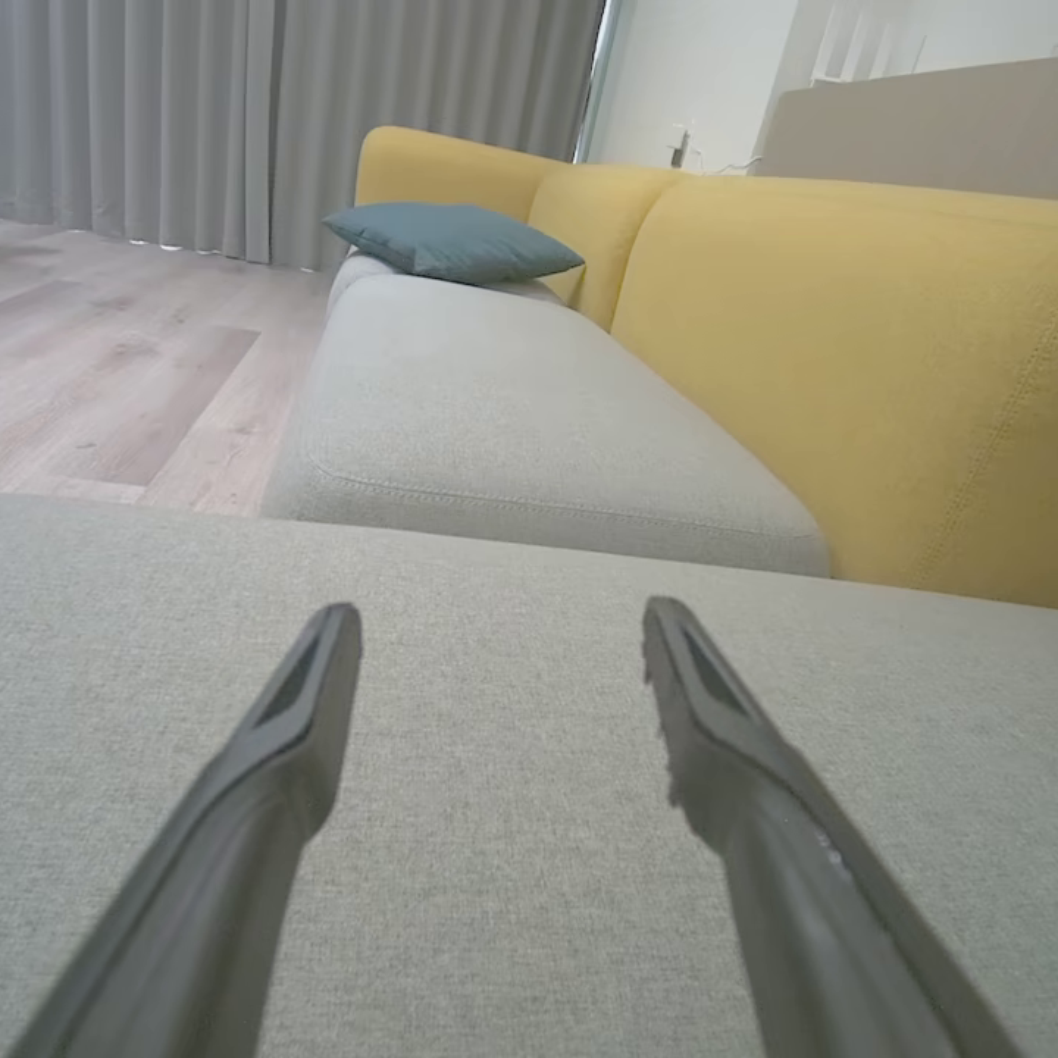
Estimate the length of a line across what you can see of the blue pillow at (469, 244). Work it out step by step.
Actual size ≈ 66.4 cm
Endpoints: (322, 220), (583, 264)
Apparent size = √((583 - 322)² + (264 - 220)²) = 265 px
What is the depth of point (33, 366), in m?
1.639
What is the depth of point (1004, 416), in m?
0.619
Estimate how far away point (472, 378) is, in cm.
83.2
